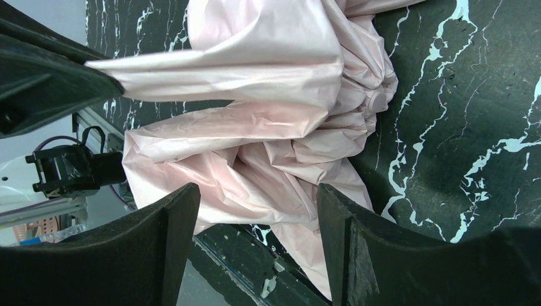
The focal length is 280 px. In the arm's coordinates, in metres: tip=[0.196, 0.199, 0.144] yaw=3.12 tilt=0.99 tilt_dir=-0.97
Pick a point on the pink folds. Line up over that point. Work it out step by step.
Pink folds: pixel (268, 128)
Going straight down, the gripper lands at: (327, 169)
Error right in the image: about -0.014 m
Error up in the image: about 0.031 m
Image right, in the arm's axes = (cos(yaw), sin(yaw)) = (cos(3.12), sin(3.12)) = (-1.000, 0.022)
Image up, in the arm's axes = (-sin(yaw), cos(yaw)) = (-0.022, -1.000)
Move = error right * image right + error up * image up = -0.014 * (-1.000, 0.022) + 0.031 * (-0.022, -1.000) = (0.013, -0.031) m
Target = tip + move = (0.196, 0.199) + (0.013, -0.031) = (0.209, 0.168) m
Distance to move = sqrt(0.013^2 + (-0.031)^2) = 0.034 m
Lined up already (within 0.02 m)? 0.034 >= 0.02, so no
